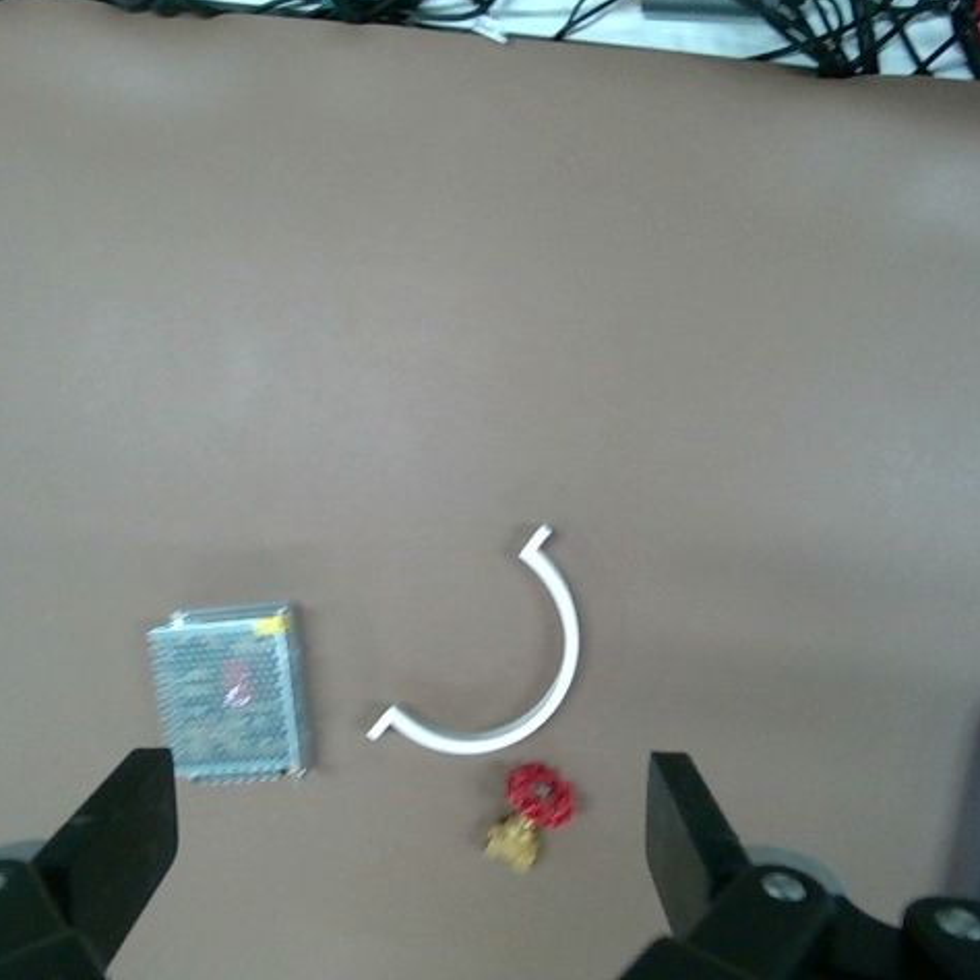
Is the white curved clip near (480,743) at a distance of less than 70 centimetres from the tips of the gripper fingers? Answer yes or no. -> yes
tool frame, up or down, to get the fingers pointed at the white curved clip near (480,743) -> down
